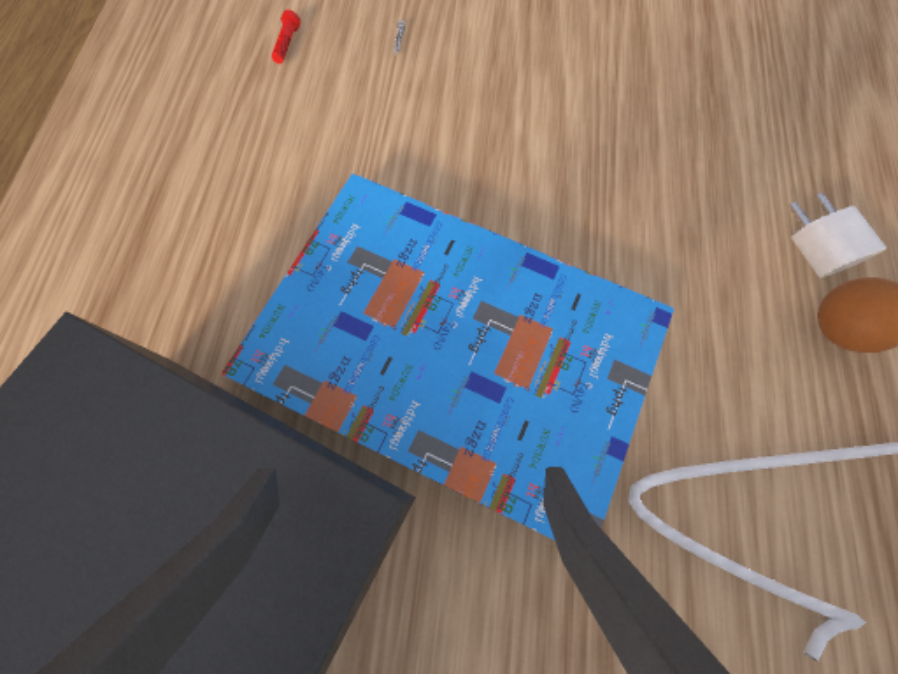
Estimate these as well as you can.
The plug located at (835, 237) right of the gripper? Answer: Yes.
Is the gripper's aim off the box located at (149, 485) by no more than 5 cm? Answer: No.
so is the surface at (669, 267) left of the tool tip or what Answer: No.
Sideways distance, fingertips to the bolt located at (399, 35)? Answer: Left: 0.021 m.
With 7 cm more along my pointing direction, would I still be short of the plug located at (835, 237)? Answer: Yes.
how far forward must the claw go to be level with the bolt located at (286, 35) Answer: 0.231 m.
